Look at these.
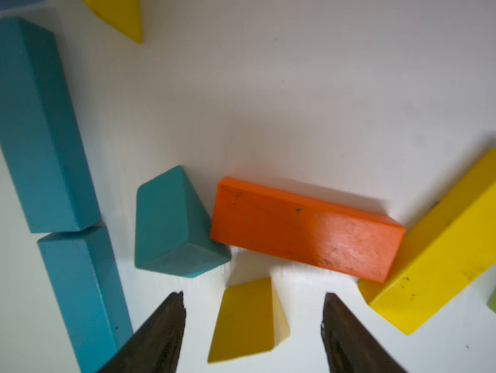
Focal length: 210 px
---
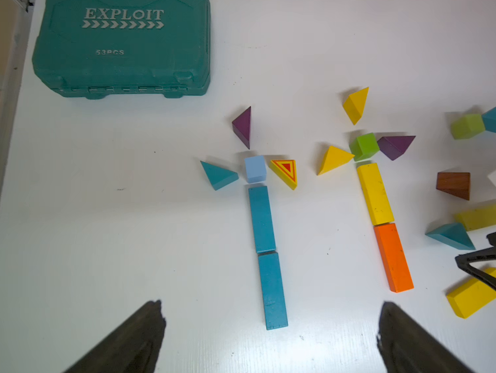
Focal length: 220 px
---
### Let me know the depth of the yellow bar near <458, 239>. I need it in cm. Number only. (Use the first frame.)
9.0

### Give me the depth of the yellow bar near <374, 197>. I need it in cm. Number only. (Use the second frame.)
32.4

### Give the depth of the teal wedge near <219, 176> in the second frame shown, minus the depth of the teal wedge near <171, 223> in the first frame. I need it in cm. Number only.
23.0

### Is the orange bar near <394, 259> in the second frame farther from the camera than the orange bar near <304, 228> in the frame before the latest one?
Yes

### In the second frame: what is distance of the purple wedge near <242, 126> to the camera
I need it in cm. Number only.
34.4

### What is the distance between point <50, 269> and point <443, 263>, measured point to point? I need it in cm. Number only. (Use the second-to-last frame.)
19.8

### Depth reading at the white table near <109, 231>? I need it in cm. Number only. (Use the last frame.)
34.2

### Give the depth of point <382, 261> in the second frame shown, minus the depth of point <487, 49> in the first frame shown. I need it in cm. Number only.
23.0

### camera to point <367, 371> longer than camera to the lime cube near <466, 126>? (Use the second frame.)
No

